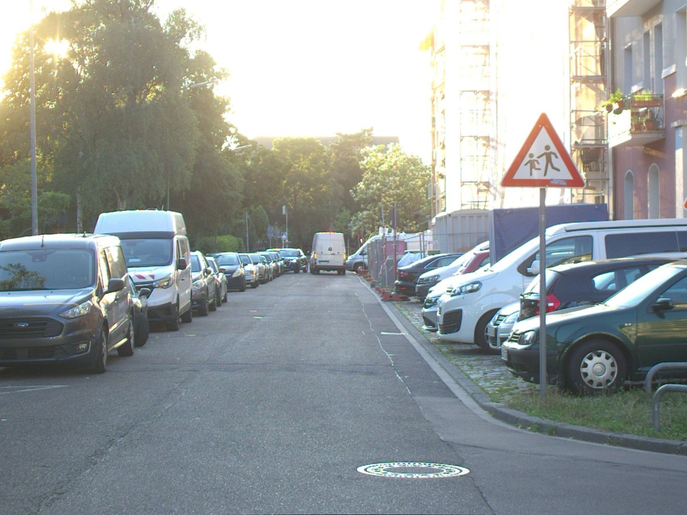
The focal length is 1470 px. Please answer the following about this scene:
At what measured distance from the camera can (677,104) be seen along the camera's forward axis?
3696cm

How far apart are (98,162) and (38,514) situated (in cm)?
5531

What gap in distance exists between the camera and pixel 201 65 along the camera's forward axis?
212 ft

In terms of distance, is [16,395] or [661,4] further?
[661,4]

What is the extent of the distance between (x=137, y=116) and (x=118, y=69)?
6.52 feet

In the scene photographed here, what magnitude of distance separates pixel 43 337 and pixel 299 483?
8.71m

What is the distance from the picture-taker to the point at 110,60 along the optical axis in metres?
59.3

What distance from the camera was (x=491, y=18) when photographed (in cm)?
6500

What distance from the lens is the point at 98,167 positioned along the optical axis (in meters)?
63.1

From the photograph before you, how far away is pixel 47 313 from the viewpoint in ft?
58.5

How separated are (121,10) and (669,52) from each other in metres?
31.2

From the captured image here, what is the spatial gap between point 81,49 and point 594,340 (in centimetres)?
5011

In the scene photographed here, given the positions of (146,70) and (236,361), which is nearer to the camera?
(236,361)

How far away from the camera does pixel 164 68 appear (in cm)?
6162

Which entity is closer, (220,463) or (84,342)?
(220,463)

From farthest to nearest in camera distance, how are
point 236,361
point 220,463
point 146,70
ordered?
1. point 146,70
2. point 236,361
3. point 220,463

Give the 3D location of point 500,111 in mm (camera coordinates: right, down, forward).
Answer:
(6935, -6413, 64906)

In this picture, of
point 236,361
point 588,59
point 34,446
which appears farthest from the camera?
point 588,59

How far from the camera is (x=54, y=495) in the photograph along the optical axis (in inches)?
370

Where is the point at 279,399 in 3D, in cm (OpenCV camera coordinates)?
(-67, 149, 1549)

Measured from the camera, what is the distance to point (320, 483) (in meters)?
9.79

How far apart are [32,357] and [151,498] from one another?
8922 millimetres

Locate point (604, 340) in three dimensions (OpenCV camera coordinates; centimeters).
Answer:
(272, 86, 1529)
